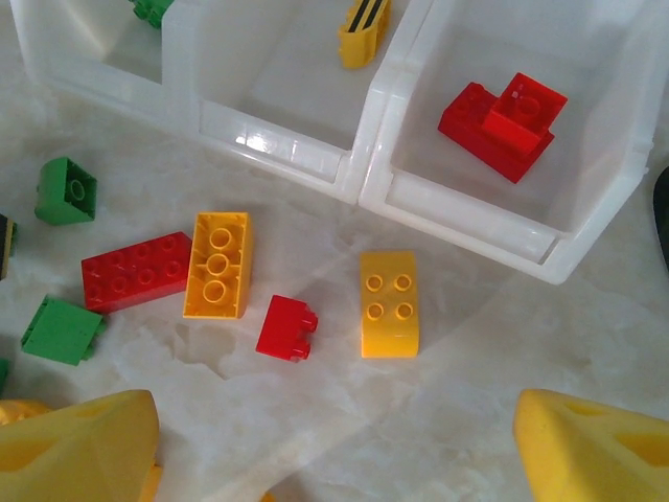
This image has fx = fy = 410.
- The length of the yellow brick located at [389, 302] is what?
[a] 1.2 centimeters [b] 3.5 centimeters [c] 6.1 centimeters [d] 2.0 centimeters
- [c] 6.1 centimeters
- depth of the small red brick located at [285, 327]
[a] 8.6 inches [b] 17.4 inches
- [a] 8.6 inches
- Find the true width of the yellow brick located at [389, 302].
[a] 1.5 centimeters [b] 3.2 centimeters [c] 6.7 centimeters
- [b] 3.2 centimeters
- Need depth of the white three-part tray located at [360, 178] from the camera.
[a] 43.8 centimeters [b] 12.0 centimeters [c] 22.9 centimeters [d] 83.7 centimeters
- [c] 22.9 centimeters
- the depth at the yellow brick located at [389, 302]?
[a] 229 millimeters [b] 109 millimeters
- [a] 229 millimeters
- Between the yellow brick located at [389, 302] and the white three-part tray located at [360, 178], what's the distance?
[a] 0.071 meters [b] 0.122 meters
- [a] 0.071 meters
